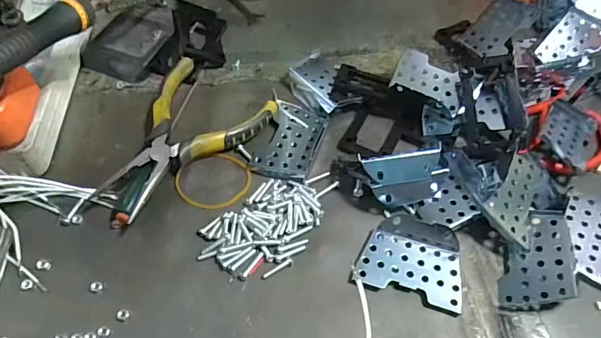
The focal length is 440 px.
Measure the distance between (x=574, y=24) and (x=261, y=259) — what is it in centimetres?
36.0

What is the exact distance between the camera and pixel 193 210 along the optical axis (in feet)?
1.054

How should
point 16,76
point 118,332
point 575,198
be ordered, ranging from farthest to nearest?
point 575,198 → point 16,76 → point 118,332

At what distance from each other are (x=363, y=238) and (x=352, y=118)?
0.374 feet

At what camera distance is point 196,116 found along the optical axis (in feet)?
1.230

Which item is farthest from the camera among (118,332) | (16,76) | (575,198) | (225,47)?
(225,47)

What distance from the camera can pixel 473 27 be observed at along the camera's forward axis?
424 mm

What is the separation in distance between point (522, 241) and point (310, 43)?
0.257 meters

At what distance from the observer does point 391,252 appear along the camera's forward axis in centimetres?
30.6

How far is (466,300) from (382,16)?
0.304 meters

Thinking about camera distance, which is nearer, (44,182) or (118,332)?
(118,332)

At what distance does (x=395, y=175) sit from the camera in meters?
0.317

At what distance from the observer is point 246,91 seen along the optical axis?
396 millimetres

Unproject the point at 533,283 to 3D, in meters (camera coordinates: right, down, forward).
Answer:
(0.153, 0.075, 0.293)

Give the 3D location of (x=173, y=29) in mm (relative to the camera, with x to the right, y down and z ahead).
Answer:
(-121, -133, 420)

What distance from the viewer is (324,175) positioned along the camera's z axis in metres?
0.345

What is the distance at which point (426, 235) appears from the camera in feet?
1.037

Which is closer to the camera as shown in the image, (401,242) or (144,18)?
(401,242)

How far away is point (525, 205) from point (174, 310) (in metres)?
0.253

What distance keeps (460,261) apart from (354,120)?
0.474 feet

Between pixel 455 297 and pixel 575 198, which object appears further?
pixel 575 198

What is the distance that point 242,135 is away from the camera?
13.80 inches

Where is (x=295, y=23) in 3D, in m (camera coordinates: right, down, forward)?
(-0.006, -0.149, 0.455)
